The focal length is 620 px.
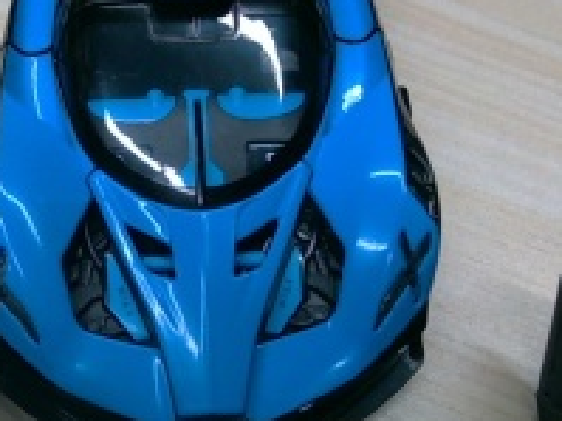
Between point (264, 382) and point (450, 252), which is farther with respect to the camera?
point (450, 252)

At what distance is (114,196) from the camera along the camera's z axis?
0.085m

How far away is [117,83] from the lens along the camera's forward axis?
0.311 feet

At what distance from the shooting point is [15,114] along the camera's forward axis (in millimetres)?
89

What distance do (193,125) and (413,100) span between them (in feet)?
0.190

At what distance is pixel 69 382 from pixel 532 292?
0.262 feet

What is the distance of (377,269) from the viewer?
0.278ft

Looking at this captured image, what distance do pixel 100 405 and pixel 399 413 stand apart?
0.048 m

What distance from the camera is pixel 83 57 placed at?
0.315ft

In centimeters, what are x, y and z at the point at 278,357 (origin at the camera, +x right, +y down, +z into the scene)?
(-0.1, 2.0, 8.1)

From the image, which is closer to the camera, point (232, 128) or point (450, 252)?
point (232, 128)

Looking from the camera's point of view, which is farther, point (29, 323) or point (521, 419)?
point (521, 419)

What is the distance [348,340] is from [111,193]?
0.039 metres

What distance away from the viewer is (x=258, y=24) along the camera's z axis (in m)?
0.101

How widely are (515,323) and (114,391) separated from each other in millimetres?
69

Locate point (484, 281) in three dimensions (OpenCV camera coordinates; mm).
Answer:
(35, 13, 113)

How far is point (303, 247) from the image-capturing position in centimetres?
8.8

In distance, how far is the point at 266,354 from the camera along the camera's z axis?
8.1 cm

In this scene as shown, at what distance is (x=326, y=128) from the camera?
3.75 inches

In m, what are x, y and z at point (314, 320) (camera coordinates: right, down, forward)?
(0.004, 0.015, 0.085)
